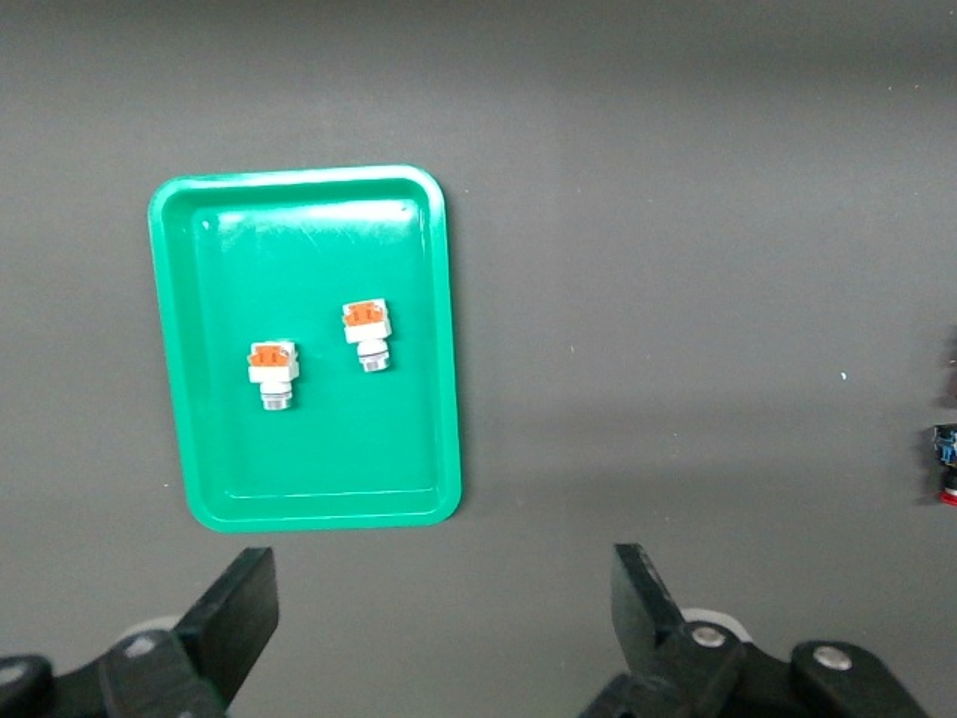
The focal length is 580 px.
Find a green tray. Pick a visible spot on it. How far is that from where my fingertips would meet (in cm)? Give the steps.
Where the fingertips would meet: pixel (446, 584), depth: about 16.4 cm
Green tray: pixel (263, 253), depth: about 54.3 cm
Forward = object depth - fingertip depth = 54.3 - 16.4 = 37.9 cm
Right of the fingertips: about -19.6 cm
Down from the fingertips: about -16.7 cm
Total distance = sqrt(forward^2 + right^2 + down^2) = sqrt(37.9^2 + (-19.6)^2 + (-16.7)^2) = 45.8 cm
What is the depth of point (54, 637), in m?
0.61
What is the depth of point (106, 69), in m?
0.52
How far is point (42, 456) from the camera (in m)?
0.58
